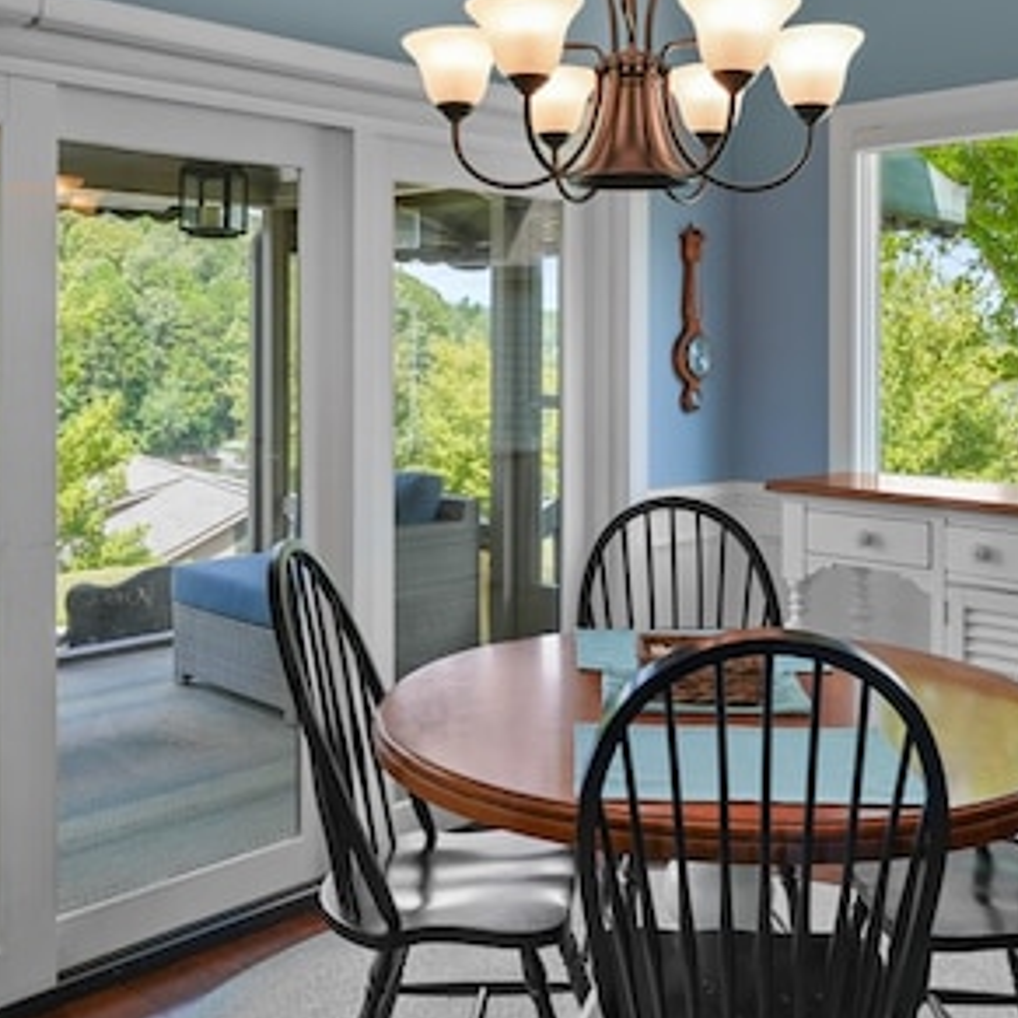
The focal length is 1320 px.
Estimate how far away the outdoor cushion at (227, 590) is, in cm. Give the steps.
Edge pixels: (171, 590), (267, 590)
Actual size ≈ 23.0 cm
Size in the image = 267 − 171 = 96 px
Depth = focal length × actual size ÷ size in the image = 1320 × 23.0 ÷ 96 = 316.2 cm
